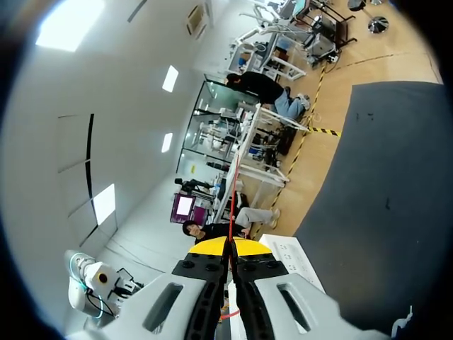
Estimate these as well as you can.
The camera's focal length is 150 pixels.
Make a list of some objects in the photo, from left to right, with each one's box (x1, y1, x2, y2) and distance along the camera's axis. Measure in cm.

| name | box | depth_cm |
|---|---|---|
| computer monitor | [170, 194, 195, 223] | 245.6 |
| white metal workbench | [214, 105, 309, 222] | 202.3 |
| white perforated board | [228, 234, 325, 340] | 30.2 |

